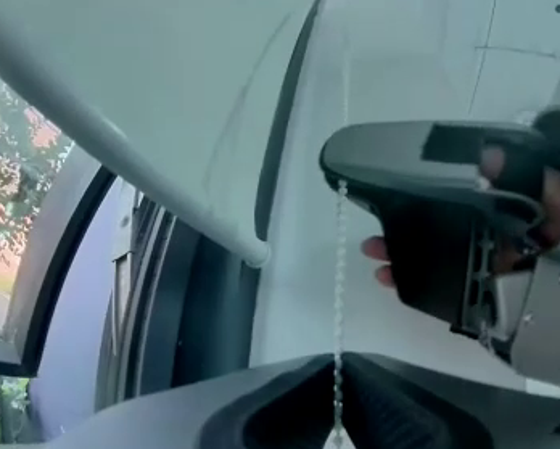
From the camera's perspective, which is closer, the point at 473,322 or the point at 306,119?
the point at 473,322

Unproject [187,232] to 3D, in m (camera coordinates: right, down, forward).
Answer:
(-0.076, 0.006, 0.199)

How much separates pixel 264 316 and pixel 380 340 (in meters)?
0.10

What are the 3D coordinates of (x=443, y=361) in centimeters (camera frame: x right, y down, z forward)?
(11.8, 10.4, 13.7)

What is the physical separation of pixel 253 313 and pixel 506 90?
222.6cm

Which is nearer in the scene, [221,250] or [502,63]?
[221,250]

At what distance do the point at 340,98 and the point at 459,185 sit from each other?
0.28m

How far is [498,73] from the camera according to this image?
1.12m

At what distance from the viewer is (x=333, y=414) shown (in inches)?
3.54

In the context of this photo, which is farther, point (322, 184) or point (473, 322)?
point (322, 184)

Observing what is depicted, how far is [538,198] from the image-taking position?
0.214 feet

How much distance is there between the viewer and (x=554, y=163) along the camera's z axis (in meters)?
0.06

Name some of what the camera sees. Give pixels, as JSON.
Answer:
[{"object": "bead chain", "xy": [338, 309]}]

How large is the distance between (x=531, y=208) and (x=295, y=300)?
186 mm

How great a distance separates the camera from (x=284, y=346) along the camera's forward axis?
19.5 centimetres

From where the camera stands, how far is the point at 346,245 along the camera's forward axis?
0.21 meters

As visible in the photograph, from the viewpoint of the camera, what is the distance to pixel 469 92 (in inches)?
52.90

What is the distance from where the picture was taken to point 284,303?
0.21 metres
